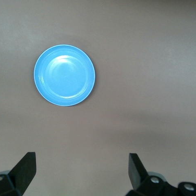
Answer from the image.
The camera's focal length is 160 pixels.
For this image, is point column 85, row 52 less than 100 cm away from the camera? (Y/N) Y.
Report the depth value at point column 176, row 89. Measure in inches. 22.1 in.
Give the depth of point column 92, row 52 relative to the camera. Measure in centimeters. 52.5 cm.
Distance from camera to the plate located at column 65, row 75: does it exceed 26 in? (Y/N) N.
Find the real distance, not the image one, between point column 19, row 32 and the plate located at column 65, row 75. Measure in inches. 7.9 in.
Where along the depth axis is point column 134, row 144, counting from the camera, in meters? 0.586 m.
